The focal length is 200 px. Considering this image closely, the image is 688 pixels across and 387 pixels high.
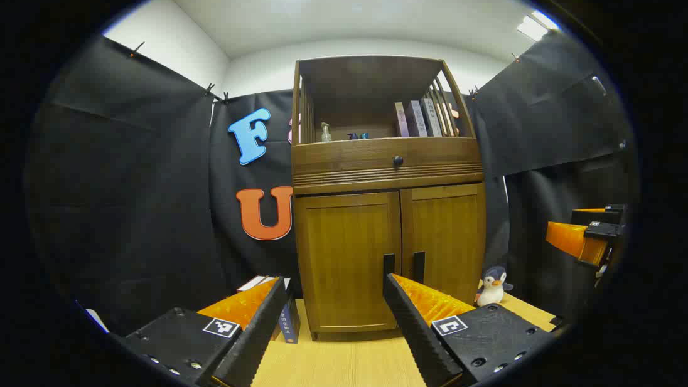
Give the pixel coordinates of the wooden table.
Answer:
(341, 370)

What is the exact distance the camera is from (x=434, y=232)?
1.573 feet

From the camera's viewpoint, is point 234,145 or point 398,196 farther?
point 234,145

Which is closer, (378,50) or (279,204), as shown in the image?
(279,204)

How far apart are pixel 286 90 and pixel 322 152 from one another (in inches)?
32.57

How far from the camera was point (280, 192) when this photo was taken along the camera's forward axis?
93.4cm

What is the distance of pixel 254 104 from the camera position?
97.9 centimetres

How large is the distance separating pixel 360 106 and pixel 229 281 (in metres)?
1.234

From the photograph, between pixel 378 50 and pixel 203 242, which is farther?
pixel 378 50

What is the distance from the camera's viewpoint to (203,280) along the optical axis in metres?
0.697

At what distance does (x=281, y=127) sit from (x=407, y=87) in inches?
26.24

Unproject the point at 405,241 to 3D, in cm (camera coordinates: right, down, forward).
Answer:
(15.5, 13.7, 47.7)

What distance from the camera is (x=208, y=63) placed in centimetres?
105.3

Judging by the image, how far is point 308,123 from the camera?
695mm

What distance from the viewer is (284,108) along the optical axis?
3.241ft

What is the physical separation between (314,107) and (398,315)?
93.2 centimetres

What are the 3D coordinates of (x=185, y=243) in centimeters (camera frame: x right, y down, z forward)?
(-70.6, 25.7, 66.7)

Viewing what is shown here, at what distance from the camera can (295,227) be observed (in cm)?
48.4
